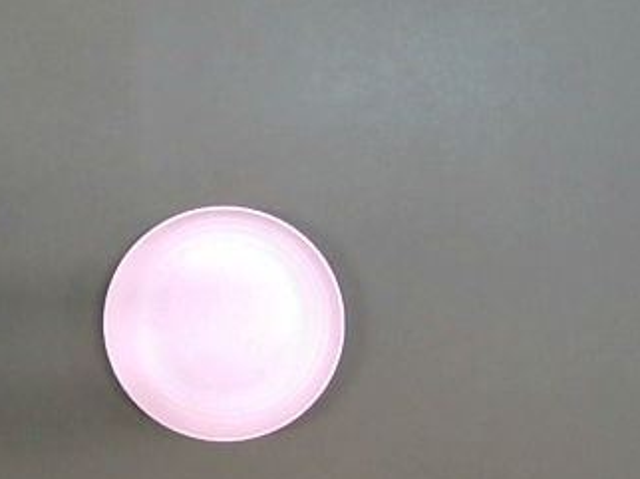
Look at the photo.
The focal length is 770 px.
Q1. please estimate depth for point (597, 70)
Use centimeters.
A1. 65.6 cm.

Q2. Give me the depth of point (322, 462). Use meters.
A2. Depth: 0.669 m.

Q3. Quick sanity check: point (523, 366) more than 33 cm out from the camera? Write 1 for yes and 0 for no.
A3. 1

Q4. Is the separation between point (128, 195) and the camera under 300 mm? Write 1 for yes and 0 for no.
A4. 0

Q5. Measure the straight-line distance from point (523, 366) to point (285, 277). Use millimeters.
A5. I'd say 225 mm.

